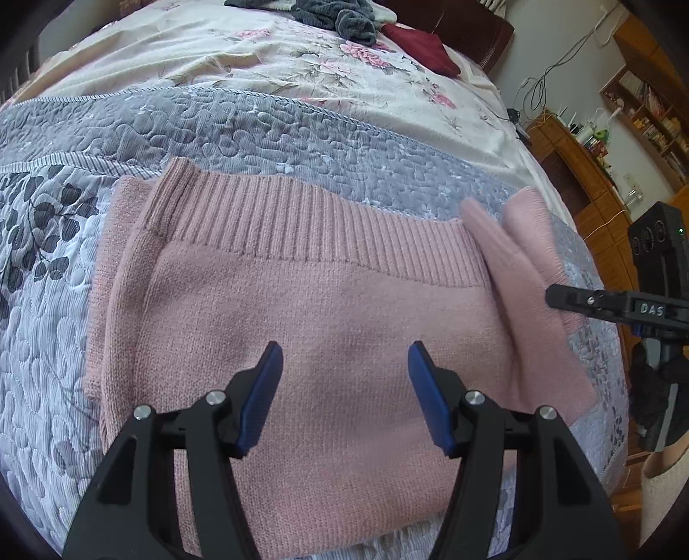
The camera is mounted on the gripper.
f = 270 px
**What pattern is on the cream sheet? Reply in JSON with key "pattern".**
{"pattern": "floral"}

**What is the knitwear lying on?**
It is lying on a bed with a grey quilted cover.

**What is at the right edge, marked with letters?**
It is a black hand-held gripper device marked "DAS".

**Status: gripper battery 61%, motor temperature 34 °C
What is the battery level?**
61%

**depth of the floral cream sheet at [301, 73]
Round it.**
The floral cream sheet at [301, 73] is at a depth of 35 cm.

